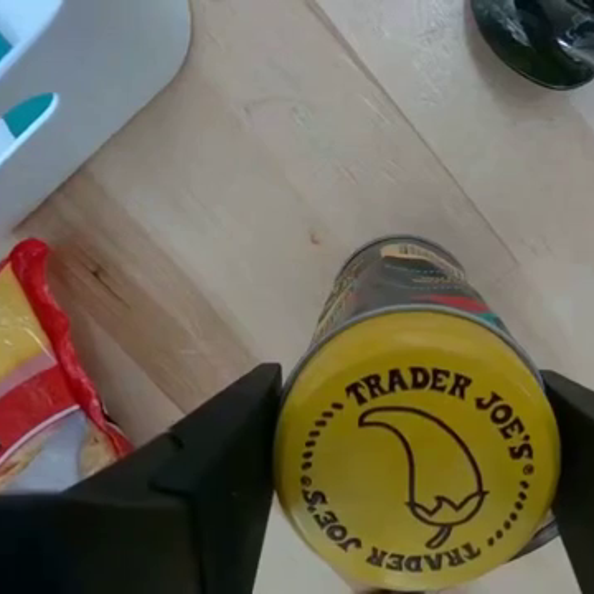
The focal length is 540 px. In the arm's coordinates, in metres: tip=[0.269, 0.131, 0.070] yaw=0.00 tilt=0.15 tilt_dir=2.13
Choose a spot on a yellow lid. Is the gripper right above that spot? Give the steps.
Yellow lid: at (411, 454)
Spot straight below the gripper: (409, 388)
Offset right in the picture ~ 0.000 m
Offset up in the picture ~ 0.001 m
Picture right, in the arm's axes = (cos(yaw), sin(yaw)) = (cos(0.00), sin(0.00)) = (1.000, 0.000)
Picture up, in the arm's axes = (-sin(yaw), cos(yaw)) = (0.000, 1.000)
Move = offset right * picture right + offset up * picture up = 0.000 * (1.000, 0.000) + 0.001 * (0.000, 1.000) = (0.000, 0.001) m
Goal = tip + move = (0.269, 0.131) + (0.000, 0.001) = (0.269, 0.132) m
Distance to move = sqrt(0.000**2 + 0.001**2) = 0.001 m
Lined up (within 0.02 m)? 0.001 < 0.02, so yes
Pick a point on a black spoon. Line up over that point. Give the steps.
Black spoon: at (542, 38)
Spot straight below the gripper: (409, 388)
Offset right in the picture ~ 0.034 m
Offset up in the picture ~ 0.079 m
Picture right, in the arm's axes = (cos(yaw), sin(yaw)) = (cos(0.00), sin(0.00)) = (1.000, 0.000)
Picture up, in the arm's axes = (-sin(yaw), cos(yaw)) = (0.000, 1.000)
Move = offset right * picture right + offset up * picture up = 0.034 * (1.000, 0.000) + 0.079 * (0.000, 1.000) = (0.034, 0.079) m
Goal = tip + move = (0.269, 0.131) + (0.034, 0.079) = (0.303, 0.210) m
Distance to move = sqrt(0.034**2 + 0.079**2) = 0.086 m
Lined up already (within 0.02 m)? 0.086 >= 0.02, so no
